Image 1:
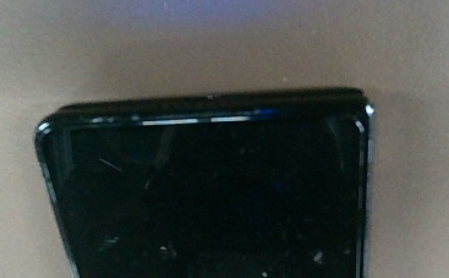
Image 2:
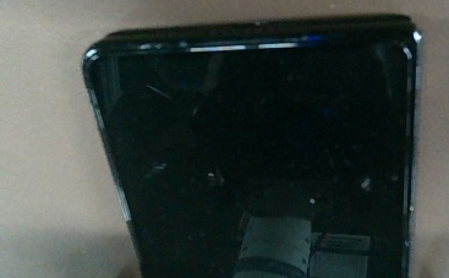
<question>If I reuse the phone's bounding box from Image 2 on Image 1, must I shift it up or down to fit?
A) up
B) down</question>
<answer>B</answer>
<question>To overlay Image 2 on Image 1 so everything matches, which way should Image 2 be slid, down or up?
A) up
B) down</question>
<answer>B</answer>
